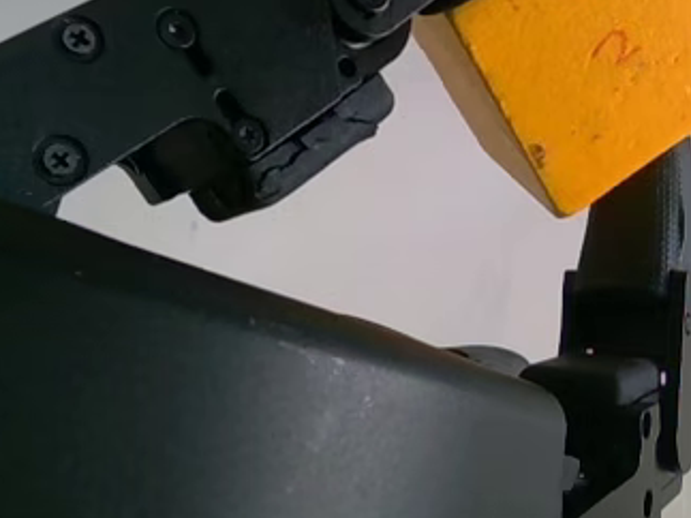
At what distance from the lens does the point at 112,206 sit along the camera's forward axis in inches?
13.25

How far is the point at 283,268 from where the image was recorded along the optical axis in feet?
1.318

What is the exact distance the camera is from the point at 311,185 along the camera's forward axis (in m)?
0.365

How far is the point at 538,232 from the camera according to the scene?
0.430m

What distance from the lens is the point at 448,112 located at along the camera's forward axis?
0.352 meters

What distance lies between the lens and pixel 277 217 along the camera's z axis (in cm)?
37.5

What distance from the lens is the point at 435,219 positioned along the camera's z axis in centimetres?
40.3
